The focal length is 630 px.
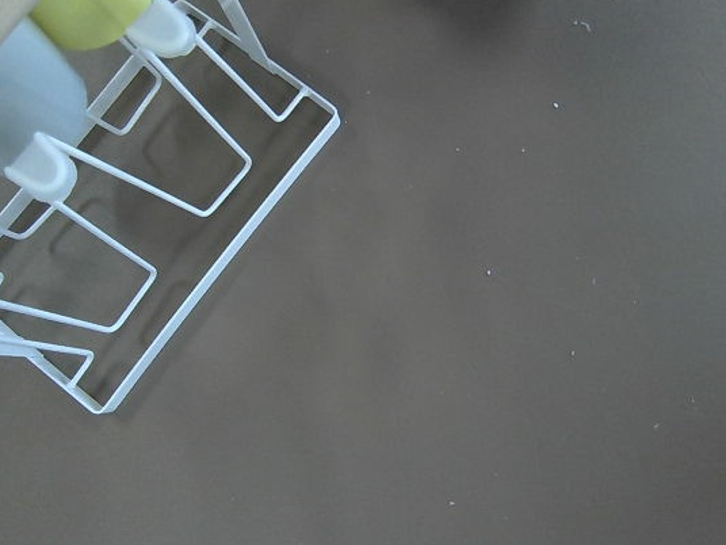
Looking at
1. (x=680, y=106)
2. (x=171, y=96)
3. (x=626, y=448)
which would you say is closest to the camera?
(x=626, y=448)

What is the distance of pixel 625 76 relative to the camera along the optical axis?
37.9 cm

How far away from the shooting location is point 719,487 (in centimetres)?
33.9

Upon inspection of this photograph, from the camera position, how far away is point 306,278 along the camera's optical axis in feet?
1.239

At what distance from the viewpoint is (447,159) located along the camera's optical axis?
38.1cm

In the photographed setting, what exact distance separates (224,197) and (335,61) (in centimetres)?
11.0

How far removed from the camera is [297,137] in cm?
39.1

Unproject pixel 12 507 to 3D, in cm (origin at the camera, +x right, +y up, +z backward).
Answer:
(-20.5, -13.8, -37.3)

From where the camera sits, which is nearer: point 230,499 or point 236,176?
point 230,499

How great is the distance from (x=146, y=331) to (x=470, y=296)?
19.4 centimetres

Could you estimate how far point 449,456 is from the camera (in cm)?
35.4

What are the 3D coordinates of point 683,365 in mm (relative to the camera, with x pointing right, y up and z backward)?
(181, -52, -350)

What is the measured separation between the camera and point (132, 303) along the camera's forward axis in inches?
15.04

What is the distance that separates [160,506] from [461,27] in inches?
13.34

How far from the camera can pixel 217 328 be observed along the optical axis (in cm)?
37.8

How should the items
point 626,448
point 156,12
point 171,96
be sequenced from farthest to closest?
point 171,96
point 626,448
point 156,12

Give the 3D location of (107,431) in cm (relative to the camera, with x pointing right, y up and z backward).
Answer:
(-15.0, -9.4, -37.5)

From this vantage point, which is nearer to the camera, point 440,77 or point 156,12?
point 156,12

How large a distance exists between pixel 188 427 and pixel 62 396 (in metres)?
0.080

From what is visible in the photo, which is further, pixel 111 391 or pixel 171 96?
pixel 171 96

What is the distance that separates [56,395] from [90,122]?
0.168m

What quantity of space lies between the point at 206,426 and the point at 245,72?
219 millimetres

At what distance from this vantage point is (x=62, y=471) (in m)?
0.374
